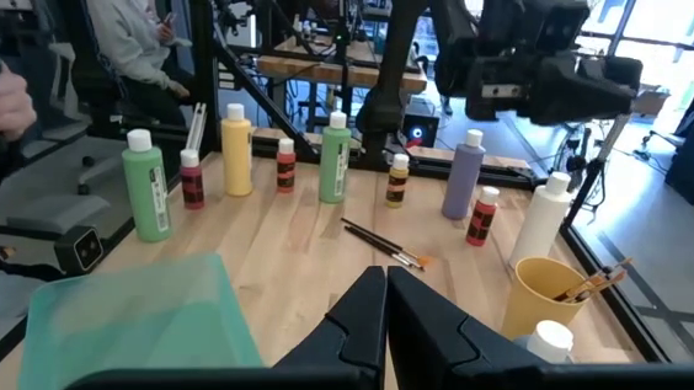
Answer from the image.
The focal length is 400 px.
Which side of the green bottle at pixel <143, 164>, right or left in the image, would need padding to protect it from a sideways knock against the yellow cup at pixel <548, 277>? Right
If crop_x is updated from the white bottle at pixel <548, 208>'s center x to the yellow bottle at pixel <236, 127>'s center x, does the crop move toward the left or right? Left
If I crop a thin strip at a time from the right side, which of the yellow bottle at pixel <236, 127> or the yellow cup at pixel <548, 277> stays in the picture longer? The yellow bottle
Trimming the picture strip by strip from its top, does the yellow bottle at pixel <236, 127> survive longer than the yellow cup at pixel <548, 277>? No
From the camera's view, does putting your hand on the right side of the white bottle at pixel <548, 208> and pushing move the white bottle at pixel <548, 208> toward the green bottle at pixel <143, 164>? Yes
